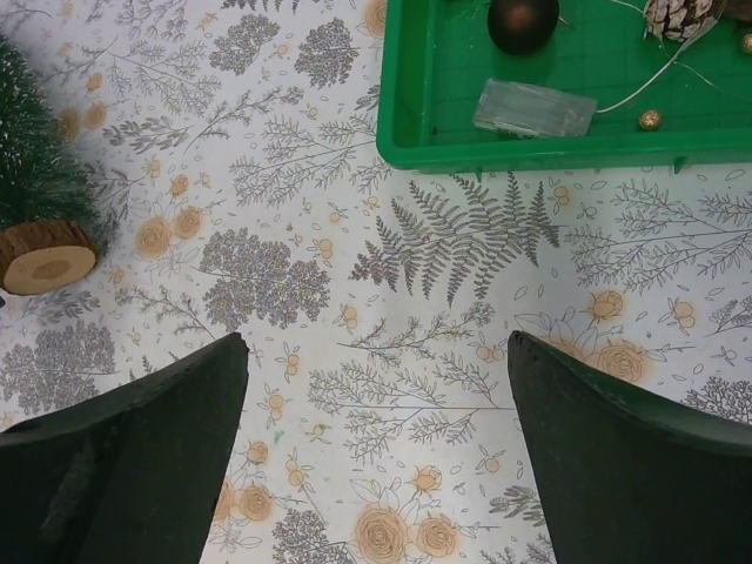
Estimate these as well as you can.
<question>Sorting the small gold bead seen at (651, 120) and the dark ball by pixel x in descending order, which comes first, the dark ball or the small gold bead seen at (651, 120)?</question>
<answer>the small gold bead</answer>
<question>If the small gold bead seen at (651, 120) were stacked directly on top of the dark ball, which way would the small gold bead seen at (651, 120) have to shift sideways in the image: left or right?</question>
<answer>left</answer>
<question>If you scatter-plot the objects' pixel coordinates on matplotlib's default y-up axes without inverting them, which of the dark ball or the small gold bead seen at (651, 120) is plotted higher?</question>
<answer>the small gold bead</answer>
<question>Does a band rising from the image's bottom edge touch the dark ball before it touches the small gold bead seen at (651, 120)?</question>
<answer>no</answer>
